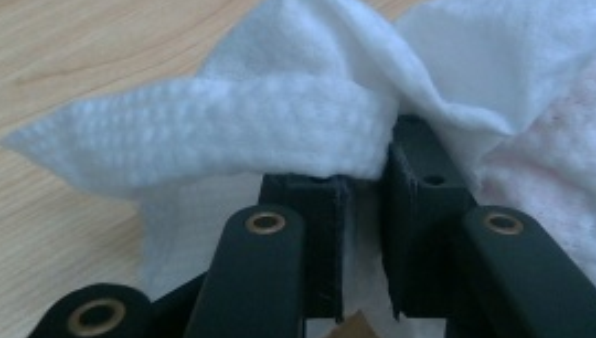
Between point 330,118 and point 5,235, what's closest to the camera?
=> Point 330,118, I think.
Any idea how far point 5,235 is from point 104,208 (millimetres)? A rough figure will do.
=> My estimate is 28 mm.
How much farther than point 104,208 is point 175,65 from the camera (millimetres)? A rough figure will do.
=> Point 175,65 is 27 mm farther back.
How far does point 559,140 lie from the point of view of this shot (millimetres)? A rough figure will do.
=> Its depth is about 72 mm.
